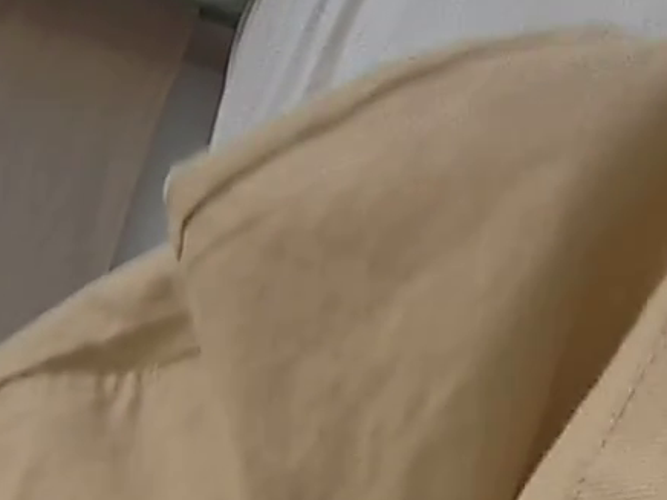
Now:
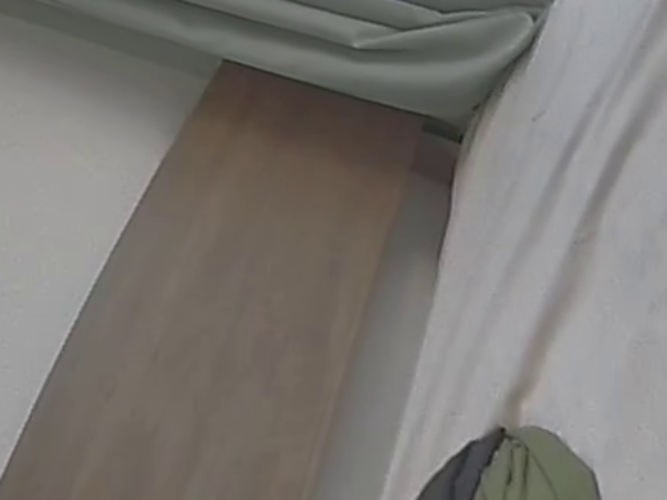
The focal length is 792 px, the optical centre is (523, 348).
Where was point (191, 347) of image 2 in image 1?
out of view
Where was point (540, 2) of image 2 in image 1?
out of view
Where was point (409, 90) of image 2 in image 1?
out of view
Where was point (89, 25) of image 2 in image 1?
out of view
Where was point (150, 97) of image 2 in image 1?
out of view
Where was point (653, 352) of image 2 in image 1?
hidden
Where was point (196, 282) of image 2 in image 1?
out of view
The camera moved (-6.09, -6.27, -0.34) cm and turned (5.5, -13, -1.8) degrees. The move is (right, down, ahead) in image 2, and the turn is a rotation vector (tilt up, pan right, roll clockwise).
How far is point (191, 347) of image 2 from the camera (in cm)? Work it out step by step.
Same point in image 1: out of view, so can't triangulate
Depth by eye ≈ 107.5 cm
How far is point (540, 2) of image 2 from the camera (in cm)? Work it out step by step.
Same point in image 1: out of view, so can't triangulate
Depth by eye ≈ 122.8 cm
